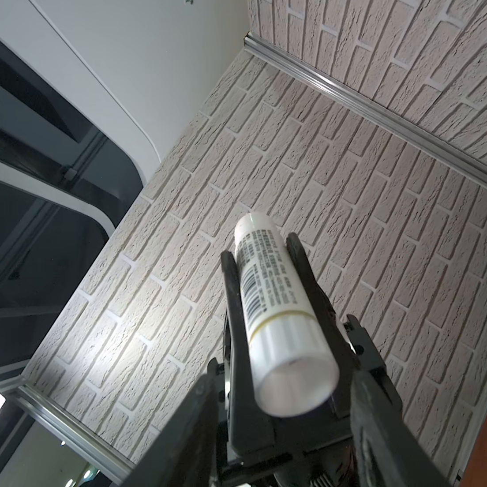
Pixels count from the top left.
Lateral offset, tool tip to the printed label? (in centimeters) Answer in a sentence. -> The lateral shift required before the jaws line up with the printed label is 0.8 cm left.
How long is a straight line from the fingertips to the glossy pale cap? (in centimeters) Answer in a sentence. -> The glossy pale cap lies roughly 1.3 cm from the fingertips.
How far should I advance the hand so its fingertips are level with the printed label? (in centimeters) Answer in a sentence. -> Looking down the gripper's axis, the fingertips are behind the printed label by 3.0 cm.
